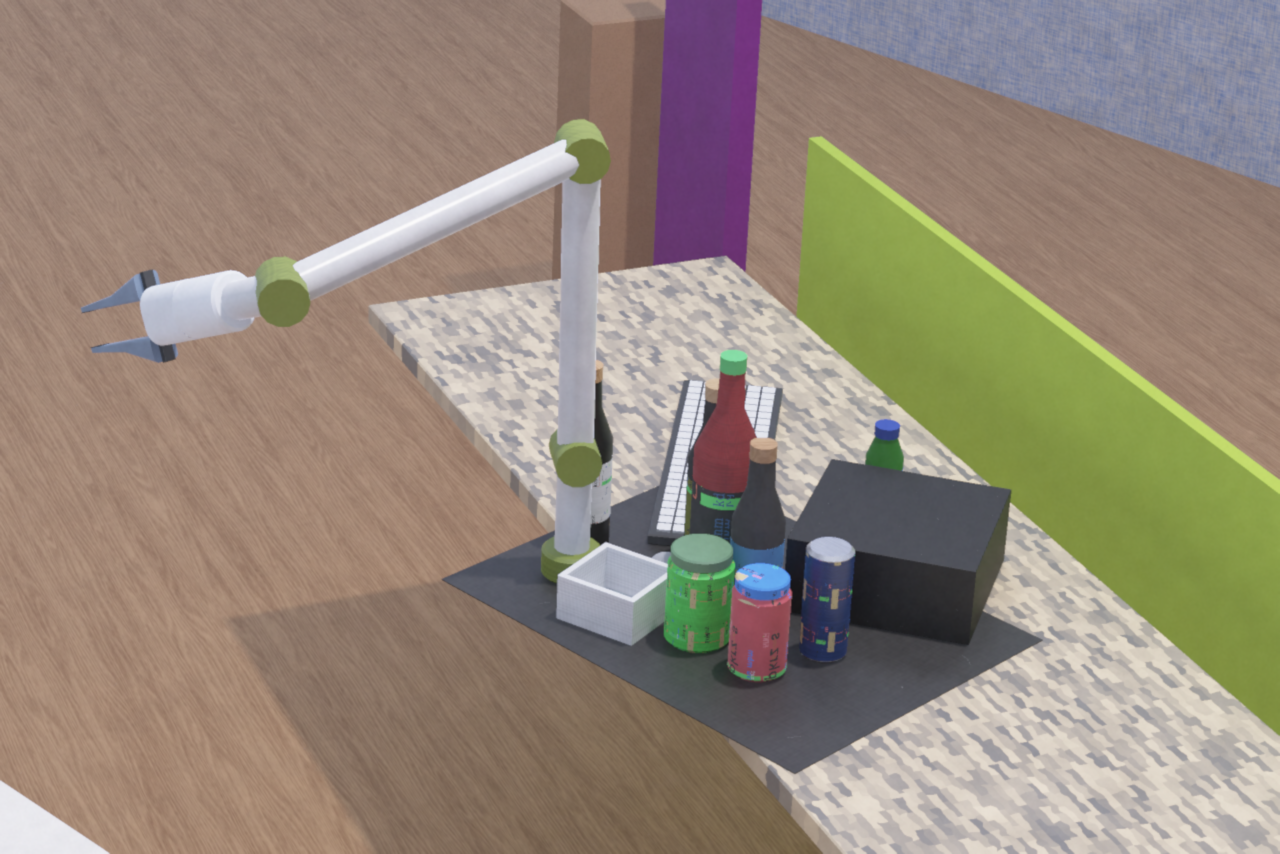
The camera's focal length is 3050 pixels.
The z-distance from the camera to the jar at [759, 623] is 328 centimeters.
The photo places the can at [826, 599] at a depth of 332 centimeters.
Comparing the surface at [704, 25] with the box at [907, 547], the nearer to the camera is the box at [907, 547].
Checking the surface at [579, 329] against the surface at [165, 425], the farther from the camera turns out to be the surface at [165, 425].
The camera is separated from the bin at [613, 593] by 337 centimeters.
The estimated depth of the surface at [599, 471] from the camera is 344 centimeters.
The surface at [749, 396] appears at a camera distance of 393 centimeters.
